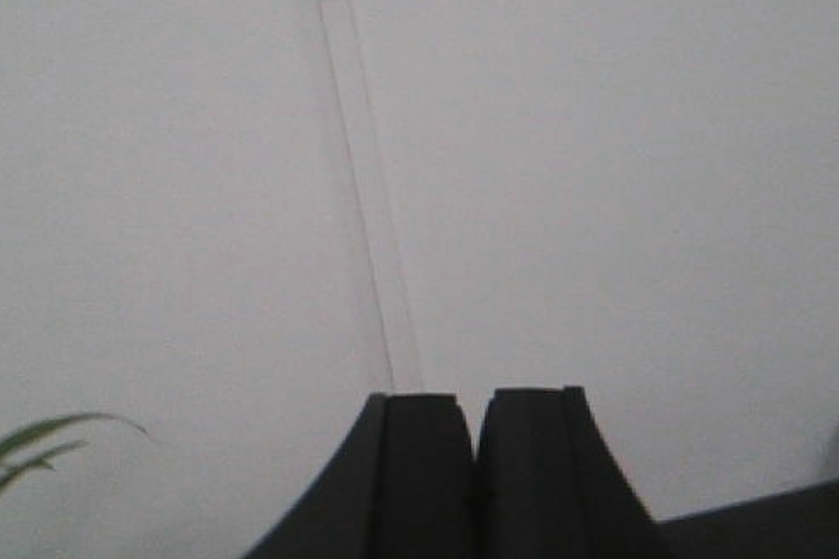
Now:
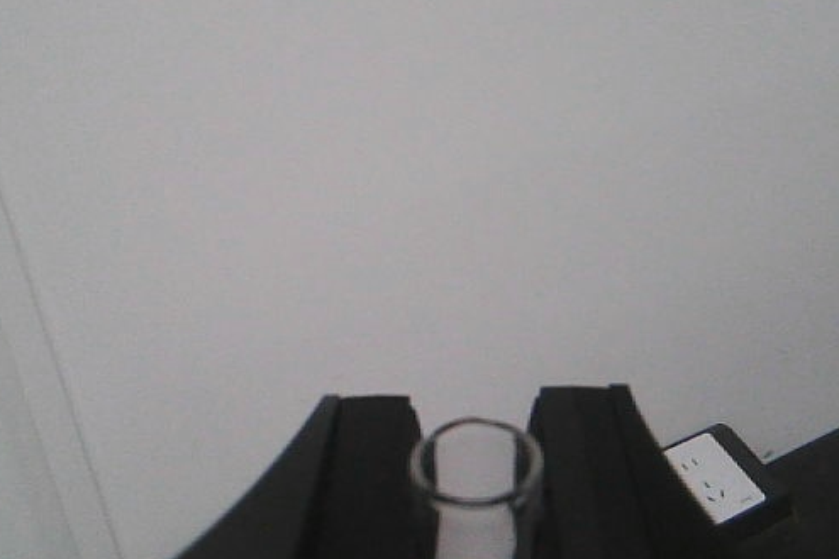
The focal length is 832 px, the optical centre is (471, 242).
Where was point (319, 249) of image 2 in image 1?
[597, 191]
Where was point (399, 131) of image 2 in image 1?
[678, 91]
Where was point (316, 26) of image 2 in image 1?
out of view
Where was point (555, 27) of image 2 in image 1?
[838, 2]
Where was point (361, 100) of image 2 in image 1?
[648, 62]
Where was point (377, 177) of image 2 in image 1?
[653, 131]
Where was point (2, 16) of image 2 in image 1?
out of view
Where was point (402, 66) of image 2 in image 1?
[688, 33]
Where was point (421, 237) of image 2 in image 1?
[686, 189]
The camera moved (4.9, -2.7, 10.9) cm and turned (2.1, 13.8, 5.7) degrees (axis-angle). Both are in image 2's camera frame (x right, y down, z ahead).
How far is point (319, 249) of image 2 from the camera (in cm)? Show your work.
In image 1: (597, 191)
Lens distortion: small
Corrected for the turn = (597, 191) rotated by (-2.1, -13.8, -5.7) degrees = (392, 220)
Shift in x = 392 - 319 = 73 px
Pixels from centre = 392 - 471 = -79 px
Depth = (focal length * move right - pixels from centre * move ahead) / shift = (832 * 4.9 - (-79) * 10.9) / 73 = (4076.8 - (-861.1)) / 73 = 4937.9 / 73 = 67.6 cm
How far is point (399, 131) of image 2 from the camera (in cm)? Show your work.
In image 1: (678, 91)
Lens distortion: small
Corrected for the turn = (678, 91) rotated by (-2.1, -13.8, -5.7) degrees = (459, 117)
Shift in x = 459 - 399 = 60 px
Pixels from centre = 459 - 471 = -12 px
Depth = (focal length * move right - pixels from centre * move ahead) / shift = (832 * 4.9 - (-12) * 10.9) / 60 = (4076.8 - (-130.8)) / 60 = 4207.6 / 60 = 70.1 cm
